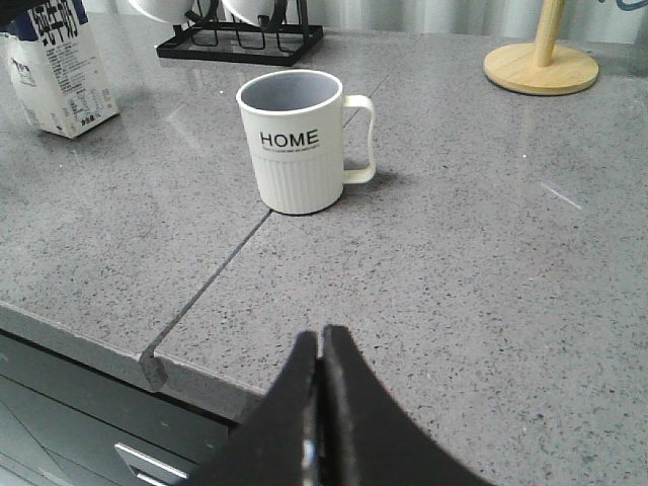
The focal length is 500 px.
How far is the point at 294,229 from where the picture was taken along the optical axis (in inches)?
16.13

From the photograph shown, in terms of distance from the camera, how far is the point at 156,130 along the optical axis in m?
0.569

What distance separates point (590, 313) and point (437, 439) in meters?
0.136

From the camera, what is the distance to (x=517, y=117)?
0.523 m

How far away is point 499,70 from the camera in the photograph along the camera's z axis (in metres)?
0.591

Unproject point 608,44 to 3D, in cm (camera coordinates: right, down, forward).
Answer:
(37.3, -24.3, 65.3)

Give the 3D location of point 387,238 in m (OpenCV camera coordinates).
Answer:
(0.052, 0.006, 0.391)

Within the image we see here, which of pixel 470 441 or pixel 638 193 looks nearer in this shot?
pixel 470 441

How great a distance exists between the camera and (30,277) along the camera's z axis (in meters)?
0.390

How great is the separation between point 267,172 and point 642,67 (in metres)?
0.485

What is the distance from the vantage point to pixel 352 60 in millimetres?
684

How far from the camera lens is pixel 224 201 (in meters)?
0.448

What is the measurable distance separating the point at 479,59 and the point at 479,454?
531mm

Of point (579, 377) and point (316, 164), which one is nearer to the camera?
point (579, 377)

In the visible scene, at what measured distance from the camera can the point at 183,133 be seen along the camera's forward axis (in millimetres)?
557

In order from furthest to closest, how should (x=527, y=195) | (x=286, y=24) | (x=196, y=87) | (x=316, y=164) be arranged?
1. (x=286, y=24)
2. (x=196, y=87)
3. (x=527, y=195)
4. (x=316, y=164)

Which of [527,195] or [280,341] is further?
[527,195]

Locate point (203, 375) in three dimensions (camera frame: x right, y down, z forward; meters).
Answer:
(-0.073, 0.089, 0.310)

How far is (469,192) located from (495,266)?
0.092m

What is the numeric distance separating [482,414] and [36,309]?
12.17 inches

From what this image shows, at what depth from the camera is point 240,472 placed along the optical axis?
0.063m

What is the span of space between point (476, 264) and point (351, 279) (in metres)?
0.091

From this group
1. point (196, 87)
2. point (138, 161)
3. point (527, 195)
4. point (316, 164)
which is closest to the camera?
point (316, 164)
